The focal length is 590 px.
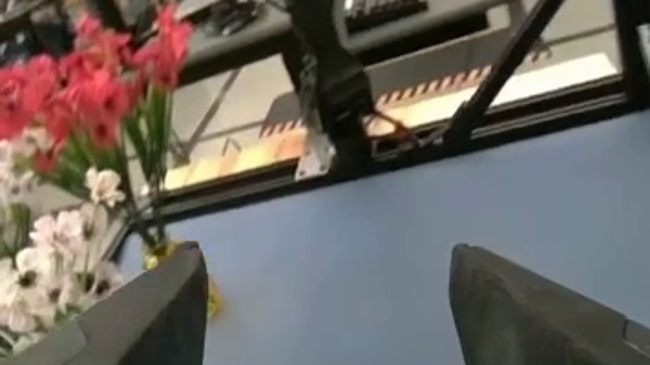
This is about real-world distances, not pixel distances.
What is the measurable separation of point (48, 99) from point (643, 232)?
539 millimetres

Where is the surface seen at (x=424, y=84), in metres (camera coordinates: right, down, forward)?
(0.184, -0.184, 1.122)

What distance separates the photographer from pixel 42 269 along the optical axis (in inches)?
13.65

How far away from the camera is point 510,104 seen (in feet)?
2.628

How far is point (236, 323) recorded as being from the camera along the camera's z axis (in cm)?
65.0

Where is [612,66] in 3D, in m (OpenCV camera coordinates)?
(0.379, -0.154, 0.808)

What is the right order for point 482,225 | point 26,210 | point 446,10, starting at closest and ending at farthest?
point 26,210, point 482,225, point 446,10

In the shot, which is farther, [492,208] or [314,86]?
[314,86]

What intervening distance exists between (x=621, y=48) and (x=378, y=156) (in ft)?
1.022

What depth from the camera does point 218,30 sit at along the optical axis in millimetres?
1159

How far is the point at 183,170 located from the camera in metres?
1.013

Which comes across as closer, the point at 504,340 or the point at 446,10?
the point at 504,340

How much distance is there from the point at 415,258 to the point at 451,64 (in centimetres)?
58.3

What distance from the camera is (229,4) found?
4.000 ft

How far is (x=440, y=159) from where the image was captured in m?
0.774

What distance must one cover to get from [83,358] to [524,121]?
75.3 centimetres

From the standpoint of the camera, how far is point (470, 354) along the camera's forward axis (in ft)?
0.329

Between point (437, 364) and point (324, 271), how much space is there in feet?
0.623

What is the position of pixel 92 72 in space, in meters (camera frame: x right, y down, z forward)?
(-0.198, -0.094, 0.484)

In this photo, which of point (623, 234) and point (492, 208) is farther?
point (492, 208)

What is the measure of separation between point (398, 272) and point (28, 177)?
14.85 inches

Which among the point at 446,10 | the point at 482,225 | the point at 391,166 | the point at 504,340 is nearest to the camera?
the point at 504,340

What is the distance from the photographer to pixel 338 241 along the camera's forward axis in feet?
2.331
